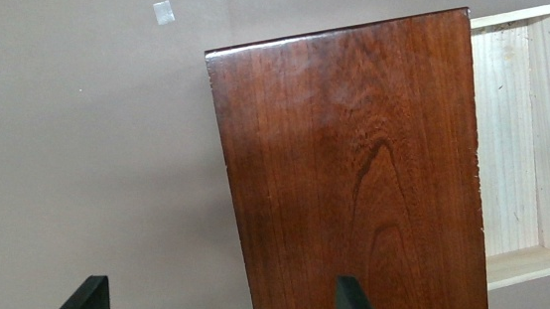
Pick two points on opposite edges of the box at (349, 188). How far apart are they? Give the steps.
Real span ≈ 25.1 cm
Endpoints: (234, 208), (477, 167)
Span in pixels = √((477 - 234)² + (208 - 167)²) = 246 px
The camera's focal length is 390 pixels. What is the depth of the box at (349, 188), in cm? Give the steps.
Distance = focal length × real span / span in pixels = 390 × 25.1 / 246 = 39.8 cm
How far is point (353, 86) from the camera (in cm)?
36.9
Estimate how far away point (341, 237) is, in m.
0.40
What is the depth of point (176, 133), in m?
0.58
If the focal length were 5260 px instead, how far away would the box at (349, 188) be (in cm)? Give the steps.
Distance = focal length × real span / span in pixels = 5260 × 25.1 / 246 = 536.7 cm
